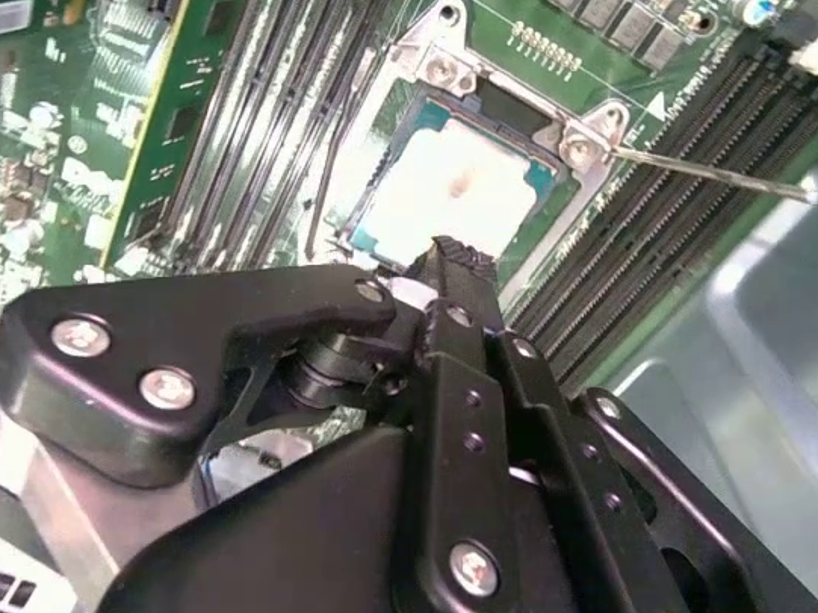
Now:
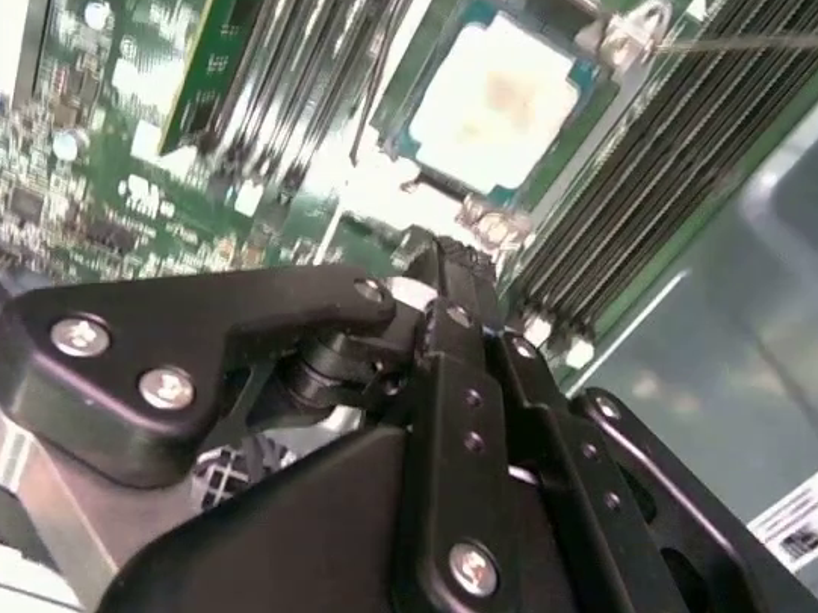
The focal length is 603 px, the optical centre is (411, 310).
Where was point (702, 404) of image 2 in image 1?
hidden
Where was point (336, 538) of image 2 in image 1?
on the gripper
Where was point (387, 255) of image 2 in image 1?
hidden
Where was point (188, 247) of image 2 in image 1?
hidden
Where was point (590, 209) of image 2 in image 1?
[553, 299]
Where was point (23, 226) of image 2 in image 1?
out of view
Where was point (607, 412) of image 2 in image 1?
on the gripper
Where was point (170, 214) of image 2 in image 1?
hidden
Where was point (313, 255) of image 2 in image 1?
hidden
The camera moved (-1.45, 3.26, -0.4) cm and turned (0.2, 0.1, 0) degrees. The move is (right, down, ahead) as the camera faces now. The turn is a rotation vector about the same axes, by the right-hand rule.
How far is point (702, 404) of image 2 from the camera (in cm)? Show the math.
Same point in image 1: hidden, so can't triangulate
Estimated depth ≈ 18.7 cm
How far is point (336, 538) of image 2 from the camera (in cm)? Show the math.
Same point in image 1: it moves with the camera, so can't triangulate
Estimated depth ≈ 6.6 cm
